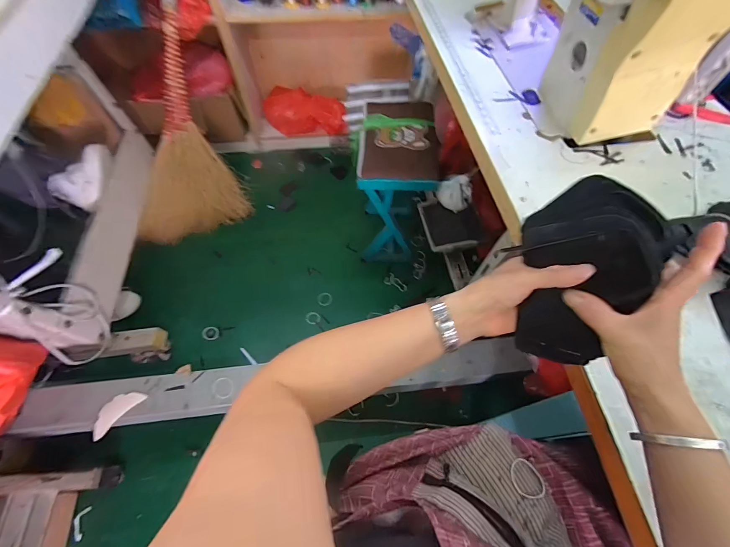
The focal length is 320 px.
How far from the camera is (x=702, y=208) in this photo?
21.51 inches

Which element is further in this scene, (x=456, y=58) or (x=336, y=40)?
(x=336, y=40)

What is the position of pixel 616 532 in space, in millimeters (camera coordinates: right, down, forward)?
(322, 332, 414)

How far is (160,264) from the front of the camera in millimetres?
1363

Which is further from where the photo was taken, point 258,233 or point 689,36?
point 258,233

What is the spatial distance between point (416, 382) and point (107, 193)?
1.16 meters

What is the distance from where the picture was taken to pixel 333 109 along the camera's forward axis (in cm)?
156.5

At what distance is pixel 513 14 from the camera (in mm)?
772

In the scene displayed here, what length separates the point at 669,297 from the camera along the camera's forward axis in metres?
0.26

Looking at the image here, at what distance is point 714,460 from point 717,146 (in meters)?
0.70

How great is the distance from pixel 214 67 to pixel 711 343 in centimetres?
194.1

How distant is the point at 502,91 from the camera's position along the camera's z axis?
710 millimetres

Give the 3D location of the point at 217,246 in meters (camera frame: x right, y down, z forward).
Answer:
(-0.650, -0.117, 1.426)

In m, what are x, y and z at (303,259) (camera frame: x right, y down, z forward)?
(-0.263, -0.060, 1.391)

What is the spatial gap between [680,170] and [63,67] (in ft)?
5.46

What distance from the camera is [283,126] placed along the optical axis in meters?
1.68

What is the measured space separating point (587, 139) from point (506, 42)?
38.9cm

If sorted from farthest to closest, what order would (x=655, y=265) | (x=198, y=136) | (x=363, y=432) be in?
(x=198, y=136) > (x=363, y=432) > (x=655, y=265)

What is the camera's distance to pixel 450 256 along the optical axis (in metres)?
1.38

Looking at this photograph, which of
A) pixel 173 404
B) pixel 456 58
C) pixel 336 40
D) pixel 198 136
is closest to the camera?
pixel 456 58

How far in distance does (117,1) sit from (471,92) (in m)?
1.28

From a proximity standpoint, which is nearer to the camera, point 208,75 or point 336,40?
point 208,75

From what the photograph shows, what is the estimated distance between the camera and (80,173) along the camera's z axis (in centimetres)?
104.1
